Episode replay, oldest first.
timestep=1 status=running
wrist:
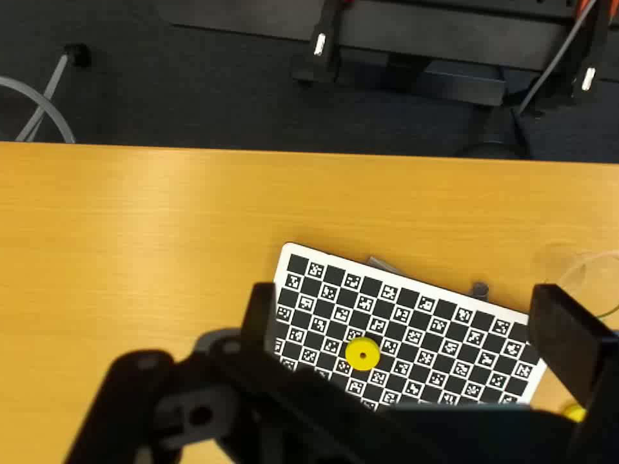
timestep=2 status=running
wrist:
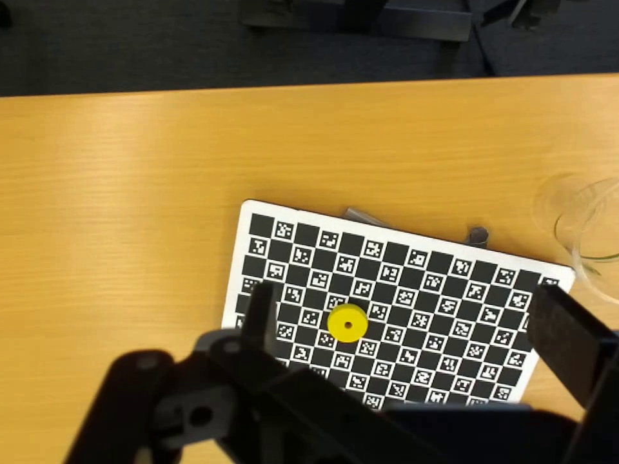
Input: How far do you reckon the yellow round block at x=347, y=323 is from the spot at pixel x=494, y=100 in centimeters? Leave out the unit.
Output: 23.0
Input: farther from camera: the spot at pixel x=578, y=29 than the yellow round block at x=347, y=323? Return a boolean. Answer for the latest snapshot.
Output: true
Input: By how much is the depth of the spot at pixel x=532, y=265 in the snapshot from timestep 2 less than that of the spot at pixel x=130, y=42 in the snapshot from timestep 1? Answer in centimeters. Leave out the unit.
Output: 111.8
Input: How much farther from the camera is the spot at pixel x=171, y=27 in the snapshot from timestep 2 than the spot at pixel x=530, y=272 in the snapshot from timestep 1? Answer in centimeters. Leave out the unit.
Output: 87.0
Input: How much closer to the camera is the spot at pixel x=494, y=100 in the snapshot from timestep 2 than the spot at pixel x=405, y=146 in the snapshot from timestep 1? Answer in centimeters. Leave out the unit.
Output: 107.5
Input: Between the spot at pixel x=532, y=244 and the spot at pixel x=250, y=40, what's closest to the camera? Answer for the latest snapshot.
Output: spot at pixel x=532, y=244
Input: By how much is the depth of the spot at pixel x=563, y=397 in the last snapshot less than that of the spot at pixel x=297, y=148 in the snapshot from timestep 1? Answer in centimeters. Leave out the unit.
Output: 103.5
